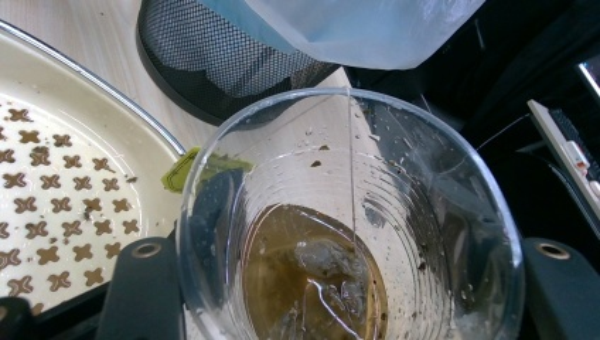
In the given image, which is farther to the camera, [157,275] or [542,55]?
[542,55]

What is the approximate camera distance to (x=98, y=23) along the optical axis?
0.964 feet

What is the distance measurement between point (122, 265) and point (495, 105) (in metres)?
2.152

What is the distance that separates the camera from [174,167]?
14.3 centimetres

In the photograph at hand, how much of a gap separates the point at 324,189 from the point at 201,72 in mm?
190

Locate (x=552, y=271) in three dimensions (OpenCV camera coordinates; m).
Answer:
(0.051, 0.020, 0.061)

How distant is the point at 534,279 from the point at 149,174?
15.2 centimetres

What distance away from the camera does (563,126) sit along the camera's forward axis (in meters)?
1.394

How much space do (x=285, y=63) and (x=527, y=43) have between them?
2.014 meters

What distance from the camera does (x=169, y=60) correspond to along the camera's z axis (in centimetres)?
28.7

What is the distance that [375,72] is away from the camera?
5.472ft

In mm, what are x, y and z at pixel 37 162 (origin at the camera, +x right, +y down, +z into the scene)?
(-113, -3, 131)

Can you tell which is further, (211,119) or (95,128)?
(211,119)

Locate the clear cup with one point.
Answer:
(350, 227)

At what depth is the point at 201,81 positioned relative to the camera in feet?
0.931

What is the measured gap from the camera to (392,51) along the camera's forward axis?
7.91 inches

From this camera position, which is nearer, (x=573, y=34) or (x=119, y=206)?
(x=119, y=206)

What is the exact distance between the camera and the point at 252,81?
271 millimetres
